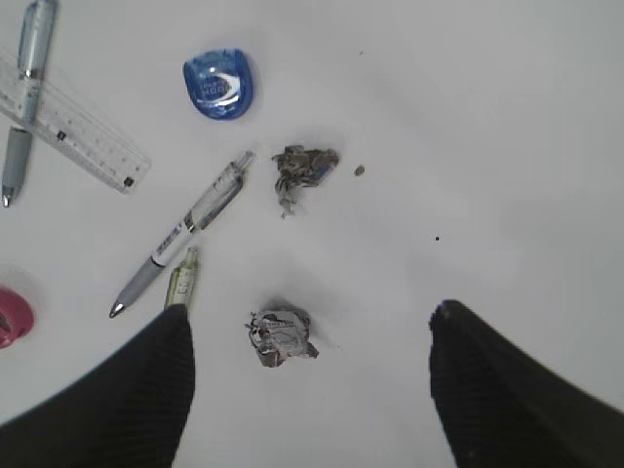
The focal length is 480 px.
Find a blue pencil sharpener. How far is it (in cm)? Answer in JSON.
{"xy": [217, 75], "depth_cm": 27.8}
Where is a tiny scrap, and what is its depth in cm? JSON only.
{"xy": [302, 168], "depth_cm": 28.0}
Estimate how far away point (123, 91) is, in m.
0.305
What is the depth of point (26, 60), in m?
0.301
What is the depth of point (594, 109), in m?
0.273
